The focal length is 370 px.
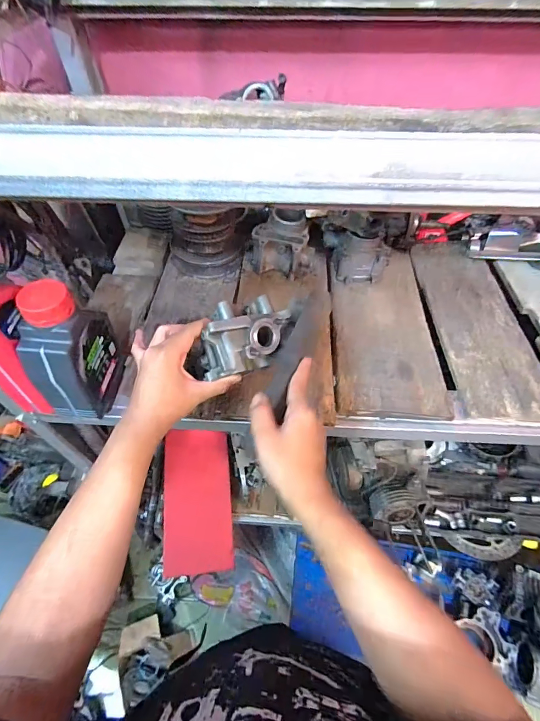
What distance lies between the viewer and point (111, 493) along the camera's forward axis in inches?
14.77

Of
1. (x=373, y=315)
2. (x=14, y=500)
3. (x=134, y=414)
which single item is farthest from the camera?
(x=14, y=500)

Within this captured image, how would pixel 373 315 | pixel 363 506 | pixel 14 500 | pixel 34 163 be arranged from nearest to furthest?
pixel 34 163 < pixel 373 315 < pixel 363 506 < pixel 14 500

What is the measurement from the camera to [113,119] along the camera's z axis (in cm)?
24.4

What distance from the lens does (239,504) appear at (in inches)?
40.10

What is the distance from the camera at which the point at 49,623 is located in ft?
1.043

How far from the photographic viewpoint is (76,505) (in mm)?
372

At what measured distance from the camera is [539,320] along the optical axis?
66.5cm

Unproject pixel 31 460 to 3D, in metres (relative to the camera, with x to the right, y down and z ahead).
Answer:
(-0.938, 0.391, 1.451)

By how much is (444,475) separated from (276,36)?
1082 mm

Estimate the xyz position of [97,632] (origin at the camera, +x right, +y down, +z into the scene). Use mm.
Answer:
(-159, 249, 340)

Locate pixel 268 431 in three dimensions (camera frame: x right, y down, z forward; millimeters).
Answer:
(-1, 73, 381)

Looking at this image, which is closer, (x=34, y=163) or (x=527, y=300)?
(x=34, y=163)

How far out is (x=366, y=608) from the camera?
333mm

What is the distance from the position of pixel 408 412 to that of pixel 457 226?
19.07 inches

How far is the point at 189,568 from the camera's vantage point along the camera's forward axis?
0.920 m

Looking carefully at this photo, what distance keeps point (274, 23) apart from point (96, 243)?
57.1cm

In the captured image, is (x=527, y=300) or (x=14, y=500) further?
(x=14, y=500)

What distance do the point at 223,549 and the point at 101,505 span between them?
0.663m

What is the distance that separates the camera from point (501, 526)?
3.117 ft

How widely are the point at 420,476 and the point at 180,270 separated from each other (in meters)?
0.711

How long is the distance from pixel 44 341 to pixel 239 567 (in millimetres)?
977

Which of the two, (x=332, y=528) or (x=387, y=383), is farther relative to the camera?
(x=387, y=383)
